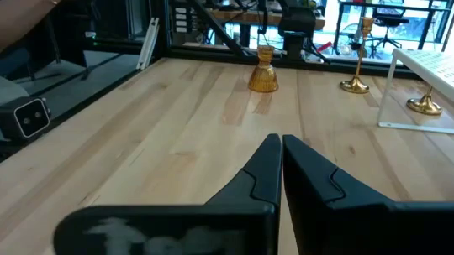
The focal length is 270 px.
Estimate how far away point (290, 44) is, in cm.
73.2
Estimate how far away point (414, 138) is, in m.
0.446
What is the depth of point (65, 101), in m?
0.491
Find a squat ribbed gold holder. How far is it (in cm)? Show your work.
Position in the image: (263, 81)
Endpoints: (263, 45), (263, 91)
Apparent size = 91 - 45 = 46 px
True size: about 9.8 cm
Distance = focal length * true size / apparent size = 270 * 9.8 / 46 = 57.5 cm
